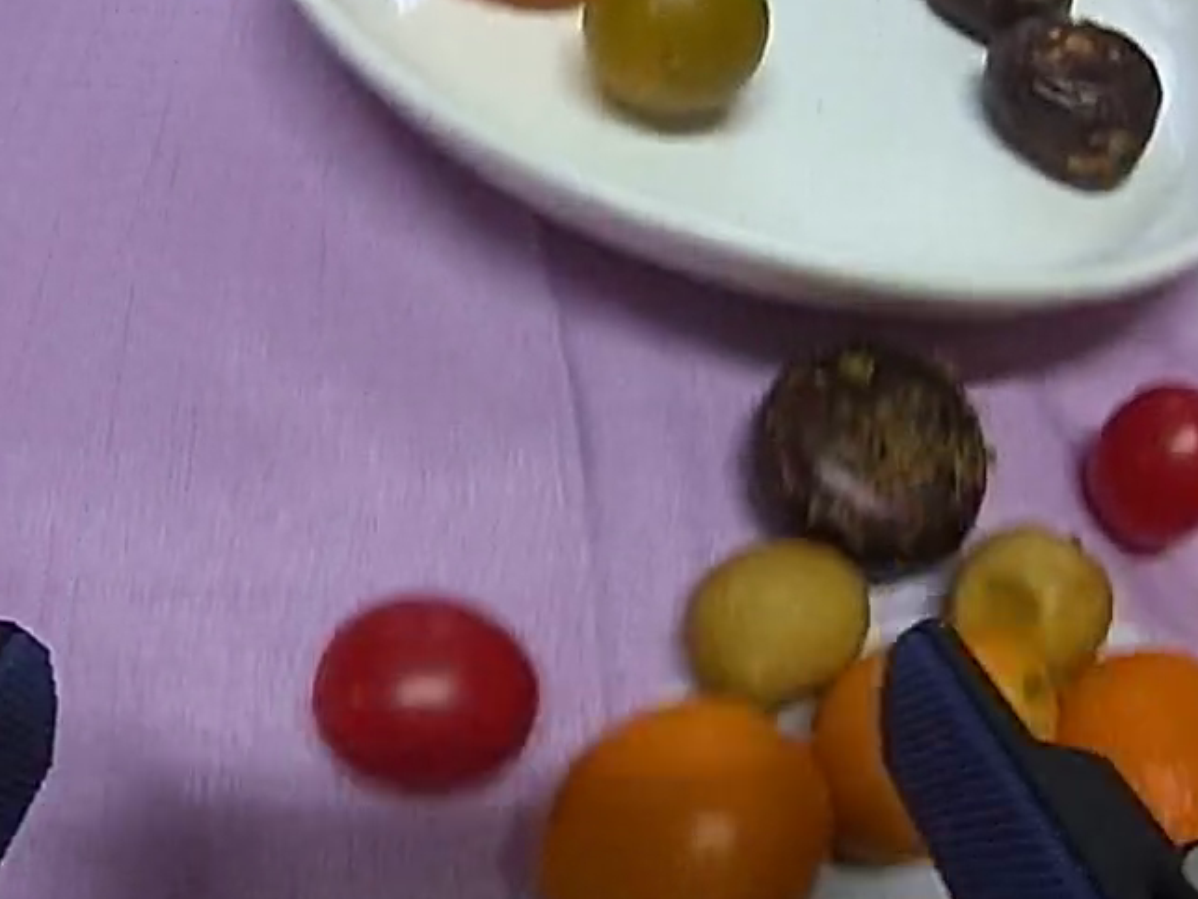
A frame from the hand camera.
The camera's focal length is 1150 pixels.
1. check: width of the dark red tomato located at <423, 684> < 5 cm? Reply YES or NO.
YES
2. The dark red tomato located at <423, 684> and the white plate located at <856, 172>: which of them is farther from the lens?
The white plate
